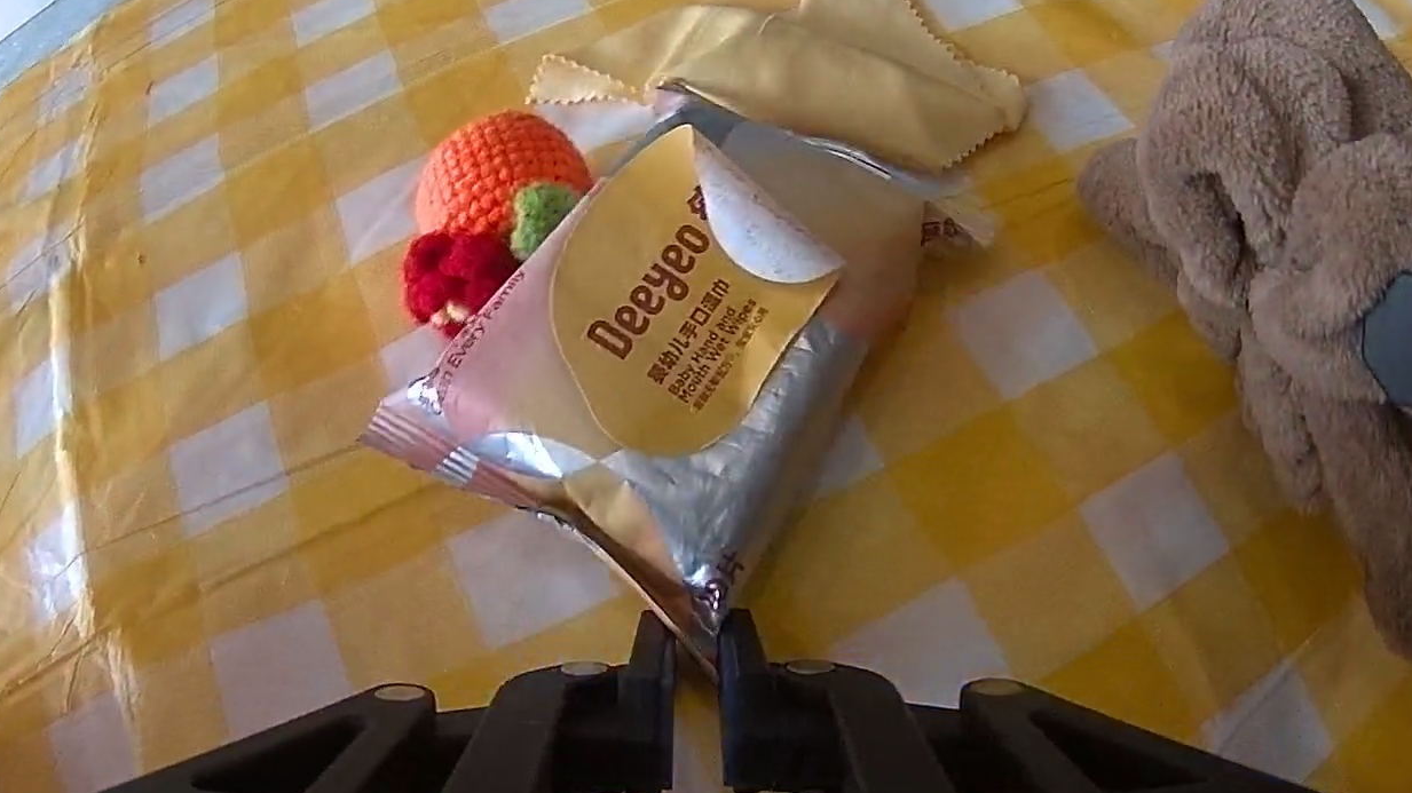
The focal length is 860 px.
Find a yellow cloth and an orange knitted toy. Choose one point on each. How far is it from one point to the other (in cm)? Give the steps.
Yellow cloth: pixel (850, 64), depth ~ 20.9 cm
Orange knitted toy: pixel (474, 173), depth ~ 17.6 cm
Gap across the image ~ 9.7 cm
Depth gap = 20.9 - 17.6 = 3.3 cm
Total distance = sqrt(gap across the image**2 + depth gap**2) = sqrt(9.7**2 + 3.3**2) = 10.2 cm
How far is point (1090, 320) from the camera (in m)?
0.193
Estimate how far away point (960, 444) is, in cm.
18.2
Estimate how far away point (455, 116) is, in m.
0.230
